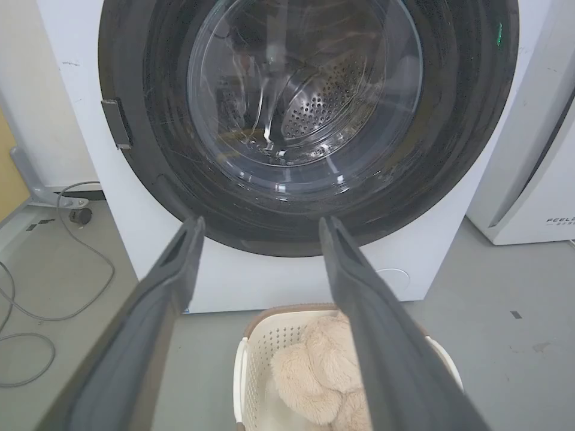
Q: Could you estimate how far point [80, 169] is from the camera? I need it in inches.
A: 37.8 in.
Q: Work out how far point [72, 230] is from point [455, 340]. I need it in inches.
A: 43.9 in.
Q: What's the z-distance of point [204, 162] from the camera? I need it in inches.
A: 16.7 in.
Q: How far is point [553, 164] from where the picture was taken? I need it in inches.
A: 26.9 in.
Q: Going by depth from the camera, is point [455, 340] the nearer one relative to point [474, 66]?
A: No.
